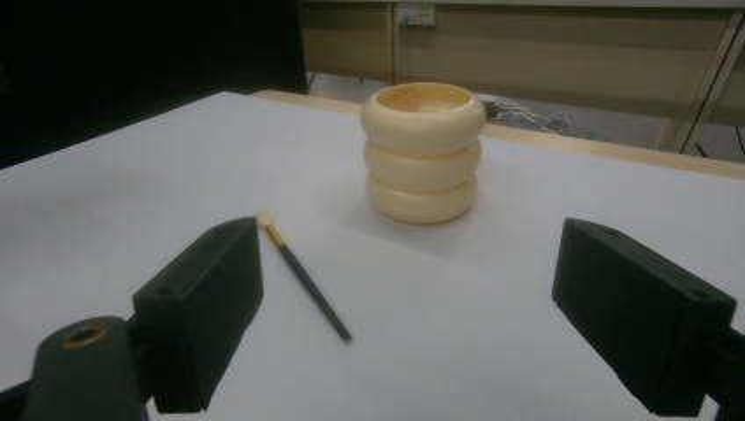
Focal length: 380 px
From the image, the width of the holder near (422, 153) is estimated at 95 millimeters.
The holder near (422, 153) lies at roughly 291 millimeters from the camera.
